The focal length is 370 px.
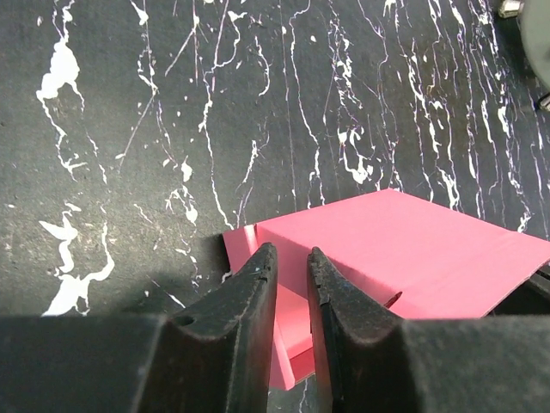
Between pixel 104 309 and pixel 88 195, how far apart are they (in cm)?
4.9

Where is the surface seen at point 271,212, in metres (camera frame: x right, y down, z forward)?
(-0.001, 0.004, 0.219)

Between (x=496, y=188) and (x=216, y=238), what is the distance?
0.35m

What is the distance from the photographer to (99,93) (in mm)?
174

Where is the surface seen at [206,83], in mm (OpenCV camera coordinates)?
(-37, -68, 208)

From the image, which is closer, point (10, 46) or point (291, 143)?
point (10, 46)

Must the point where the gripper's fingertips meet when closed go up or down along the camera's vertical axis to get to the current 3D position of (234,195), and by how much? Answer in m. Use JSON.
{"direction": "up", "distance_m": 0.025}

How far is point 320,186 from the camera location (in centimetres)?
24.6

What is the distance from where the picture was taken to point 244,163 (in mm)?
214

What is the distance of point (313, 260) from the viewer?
0.413ft

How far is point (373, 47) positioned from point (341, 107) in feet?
0.26

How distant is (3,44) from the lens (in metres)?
0.16

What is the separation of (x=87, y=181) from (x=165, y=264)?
1.97 inches

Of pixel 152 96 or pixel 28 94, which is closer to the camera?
pixel 28 94

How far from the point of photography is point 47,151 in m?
0.16

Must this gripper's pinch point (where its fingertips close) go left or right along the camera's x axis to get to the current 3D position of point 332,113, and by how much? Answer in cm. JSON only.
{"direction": "right", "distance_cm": 3.5}

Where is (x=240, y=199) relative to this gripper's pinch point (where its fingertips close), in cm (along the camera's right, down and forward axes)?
(-2.5, -2.3, 5.9)

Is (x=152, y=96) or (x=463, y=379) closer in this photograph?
(x=463, y=379)

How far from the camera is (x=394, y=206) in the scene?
0.22 m

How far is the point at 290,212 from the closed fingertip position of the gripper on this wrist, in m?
0.08

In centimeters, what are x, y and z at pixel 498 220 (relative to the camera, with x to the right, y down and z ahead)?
(24.8, 1.6, 39.7)

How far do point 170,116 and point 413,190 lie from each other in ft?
0.69

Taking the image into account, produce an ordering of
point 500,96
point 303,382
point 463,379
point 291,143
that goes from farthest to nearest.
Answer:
point 500,96 → point 291,143 → point 303,382 → point 463,379

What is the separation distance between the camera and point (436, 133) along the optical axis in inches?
13.68

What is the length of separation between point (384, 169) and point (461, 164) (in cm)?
13.0

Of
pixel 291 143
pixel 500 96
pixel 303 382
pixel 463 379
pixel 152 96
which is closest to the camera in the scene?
pixel 463 379

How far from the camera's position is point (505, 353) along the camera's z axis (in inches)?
1.20
